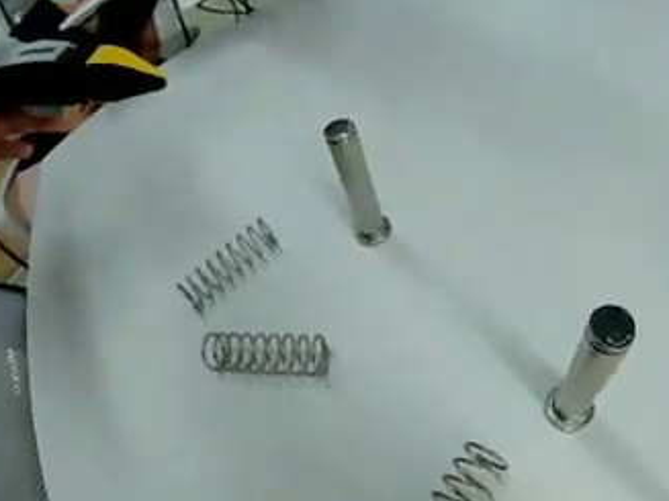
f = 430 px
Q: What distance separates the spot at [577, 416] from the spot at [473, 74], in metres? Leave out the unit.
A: 0.23
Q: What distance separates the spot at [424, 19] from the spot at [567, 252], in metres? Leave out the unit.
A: 0.29
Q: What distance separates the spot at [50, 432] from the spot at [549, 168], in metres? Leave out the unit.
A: 0.29
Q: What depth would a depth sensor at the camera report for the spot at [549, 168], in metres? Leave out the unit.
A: 0.19
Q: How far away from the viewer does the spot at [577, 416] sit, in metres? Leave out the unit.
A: 0.11
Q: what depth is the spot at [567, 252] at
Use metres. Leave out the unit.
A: 0.16
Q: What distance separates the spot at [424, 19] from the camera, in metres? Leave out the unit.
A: 0.35
